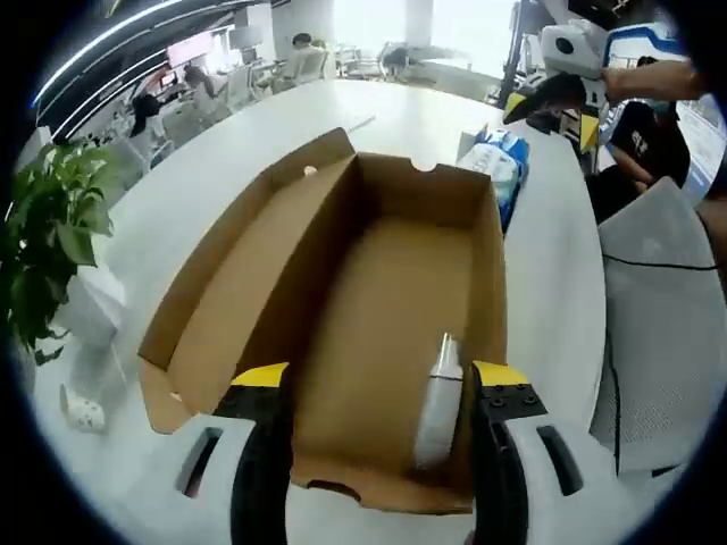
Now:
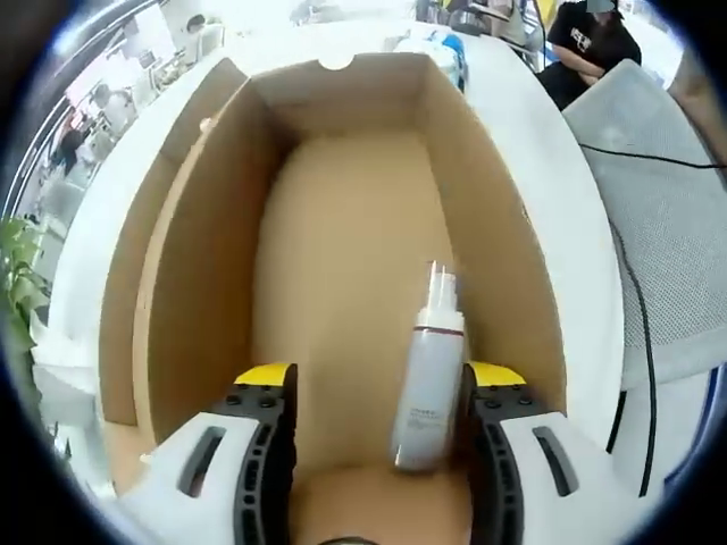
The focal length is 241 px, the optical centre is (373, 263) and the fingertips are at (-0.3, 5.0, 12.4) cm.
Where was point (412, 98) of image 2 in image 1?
[471, 207]
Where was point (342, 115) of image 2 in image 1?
[416, 204]
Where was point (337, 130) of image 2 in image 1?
[410, 214]
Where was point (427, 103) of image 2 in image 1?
[481, 215]
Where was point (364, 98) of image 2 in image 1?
[435, 198]
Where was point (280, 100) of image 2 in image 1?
[373, 178]
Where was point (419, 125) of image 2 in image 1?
[472, 229]
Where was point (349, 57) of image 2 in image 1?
[432, 164]
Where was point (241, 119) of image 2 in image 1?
[343, 186]
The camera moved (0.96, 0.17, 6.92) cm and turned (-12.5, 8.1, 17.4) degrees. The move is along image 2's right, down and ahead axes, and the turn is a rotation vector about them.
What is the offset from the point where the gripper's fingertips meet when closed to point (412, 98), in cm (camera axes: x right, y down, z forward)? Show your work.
Same point in image 1: (471, 207)
Lens distortion: too large to triangulate
Depth ≈ 17.5 cm
Right of the camera ≈ 3.5 cm
Down from the camera ≈ -14.6 cm
From the fingertips = (right, down, depth) - fingertips = (3.5, -14.6, 17.5) - (-0.3, 5.0, 12.4) = (3.8, -19.6, 5.1) cm
Between the fingers? no
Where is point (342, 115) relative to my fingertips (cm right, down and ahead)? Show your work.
Same point in image 1: (416, 204)
Lens distortion: too large to triangulate
Depth ≈ 18.7 cm
Right of the camera ≈ -2.8 cm
Down from the camera ≈ -13.4 cm
From the fingertips = (right, down, depth) - fingertips = (-2.8, -13.4, 18.7) - (-0.3, 5.0, 12.4) = (-2.5, -18.4, 6.3) cm
Between the fingers? no
